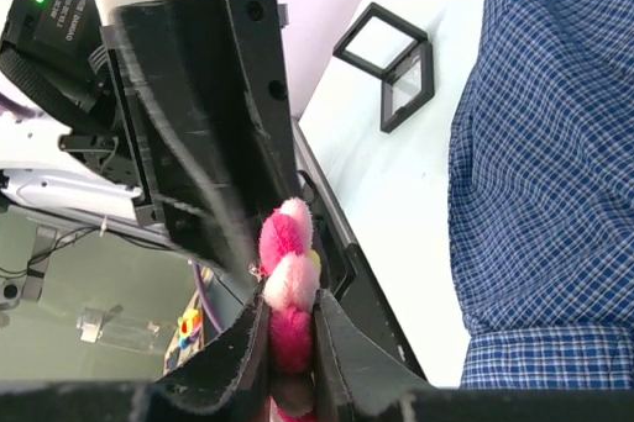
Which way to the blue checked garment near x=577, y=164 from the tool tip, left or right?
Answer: Right
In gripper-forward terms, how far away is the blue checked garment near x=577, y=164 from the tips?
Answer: About 12.8 centimeters
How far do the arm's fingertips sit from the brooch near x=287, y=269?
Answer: About 2.9 centimeters
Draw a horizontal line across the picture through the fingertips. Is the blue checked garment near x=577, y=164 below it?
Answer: No
